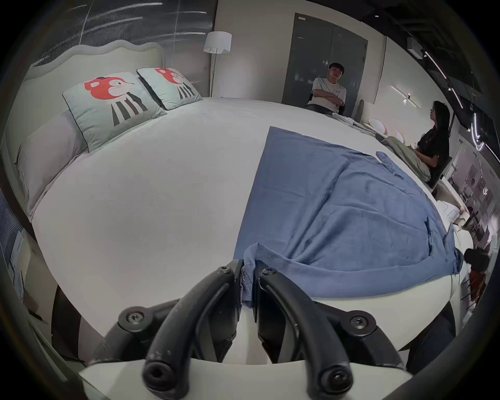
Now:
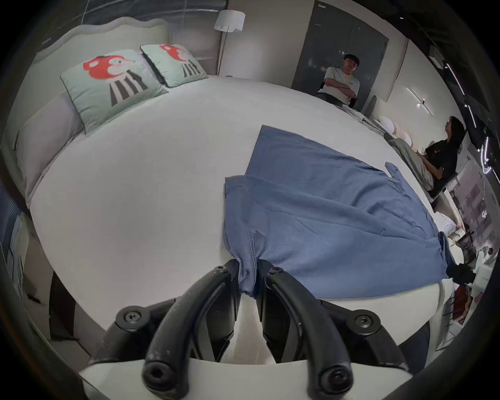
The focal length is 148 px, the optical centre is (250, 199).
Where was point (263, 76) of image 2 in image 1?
[254, 95]
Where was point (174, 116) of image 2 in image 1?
[176, 134]
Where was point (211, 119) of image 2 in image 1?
[212, 134]
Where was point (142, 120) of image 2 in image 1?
[145, 139]
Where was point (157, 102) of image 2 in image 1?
[157, 123]
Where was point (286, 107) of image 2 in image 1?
[280, 120]
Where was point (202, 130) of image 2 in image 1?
[206, 144]
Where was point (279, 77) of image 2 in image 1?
[269, 95]
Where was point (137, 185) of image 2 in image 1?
[147, 193]
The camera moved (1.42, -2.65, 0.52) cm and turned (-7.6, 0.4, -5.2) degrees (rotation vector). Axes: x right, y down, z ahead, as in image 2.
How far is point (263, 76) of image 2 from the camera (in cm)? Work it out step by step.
Match in image 1: (254, 95)
Lens distortion: too large to triangulate
Depth by eye ≈ 198.7 cm
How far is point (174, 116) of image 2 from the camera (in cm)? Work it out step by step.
Match in image 1: (176, 134)
Lens distortion: too large to triangulate
Depth by eye ≈ 33.0 cm
